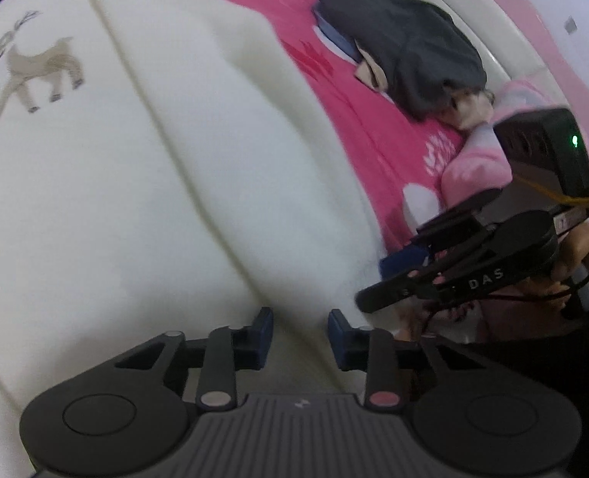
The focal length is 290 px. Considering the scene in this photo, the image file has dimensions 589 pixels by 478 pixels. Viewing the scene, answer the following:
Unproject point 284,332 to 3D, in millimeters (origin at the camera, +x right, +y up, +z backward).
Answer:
(-6, -54, -161)

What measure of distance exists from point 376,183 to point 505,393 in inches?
10.47

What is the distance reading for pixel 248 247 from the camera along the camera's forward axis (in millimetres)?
163

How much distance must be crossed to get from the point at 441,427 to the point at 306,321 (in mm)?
119

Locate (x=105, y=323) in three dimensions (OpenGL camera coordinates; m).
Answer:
(-0.093, -0.041, -0.114)

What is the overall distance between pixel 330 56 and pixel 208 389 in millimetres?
438

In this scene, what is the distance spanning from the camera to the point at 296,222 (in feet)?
0.598

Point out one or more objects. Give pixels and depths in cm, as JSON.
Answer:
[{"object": "cream fleece garment", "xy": [153, 170], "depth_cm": 15.3}, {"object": "pink blanket", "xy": [348, 113], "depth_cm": 31.6}]

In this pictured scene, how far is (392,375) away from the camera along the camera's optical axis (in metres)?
0.068

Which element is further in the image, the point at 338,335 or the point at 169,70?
the point at 169,70

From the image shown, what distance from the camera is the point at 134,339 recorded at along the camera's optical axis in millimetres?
120

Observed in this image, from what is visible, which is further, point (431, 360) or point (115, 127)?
point (115, 127)

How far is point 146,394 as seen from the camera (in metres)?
0.056

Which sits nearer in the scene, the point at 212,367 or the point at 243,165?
the point at 212,367

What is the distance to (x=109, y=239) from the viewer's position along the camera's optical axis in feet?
0.423

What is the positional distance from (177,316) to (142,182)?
7.9cm

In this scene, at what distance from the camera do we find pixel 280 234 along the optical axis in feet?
0.568

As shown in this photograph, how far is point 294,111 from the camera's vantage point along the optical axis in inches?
8.19
